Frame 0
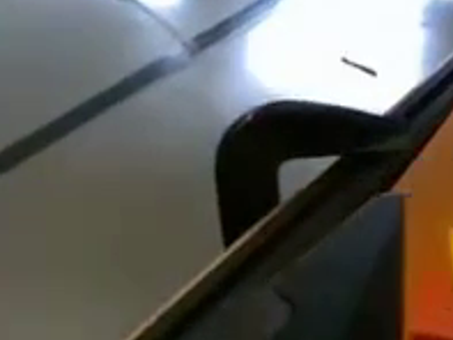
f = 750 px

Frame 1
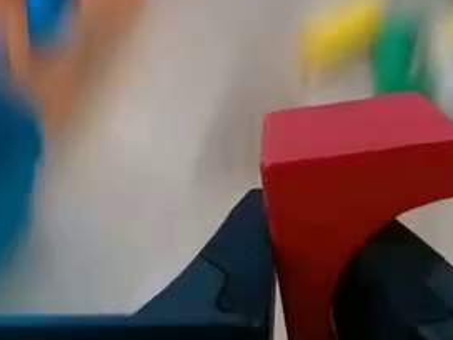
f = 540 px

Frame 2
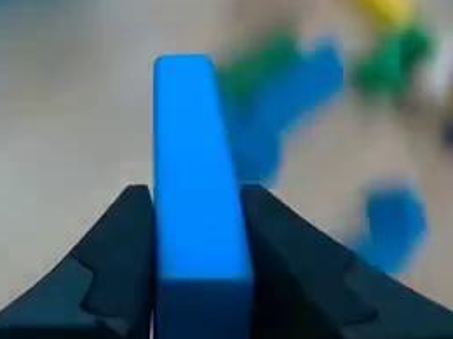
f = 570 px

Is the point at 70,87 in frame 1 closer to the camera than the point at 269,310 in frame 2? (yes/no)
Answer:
no
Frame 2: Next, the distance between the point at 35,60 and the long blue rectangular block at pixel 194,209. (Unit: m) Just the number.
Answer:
0.2
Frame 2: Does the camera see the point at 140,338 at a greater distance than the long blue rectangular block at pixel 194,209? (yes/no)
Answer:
no
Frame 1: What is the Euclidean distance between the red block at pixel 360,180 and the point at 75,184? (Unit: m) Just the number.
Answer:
0.2
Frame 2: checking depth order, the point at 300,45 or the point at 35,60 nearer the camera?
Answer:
point at 35,60
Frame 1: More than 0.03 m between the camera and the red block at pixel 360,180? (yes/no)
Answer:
yes
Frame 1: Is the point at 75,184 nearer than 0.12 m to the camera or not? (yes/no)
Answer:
no
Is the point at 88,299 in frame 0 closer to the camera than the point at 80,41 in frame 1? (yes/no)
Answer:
no
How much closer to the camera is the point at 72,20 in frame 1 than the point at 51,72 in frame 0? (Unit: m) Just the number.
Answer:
1.8
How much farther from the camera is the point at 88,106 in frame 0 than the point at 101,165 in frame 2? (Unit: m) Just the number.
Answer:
1.7
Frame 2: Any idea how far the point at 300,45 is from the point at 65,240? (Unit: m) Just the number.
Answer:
0.2
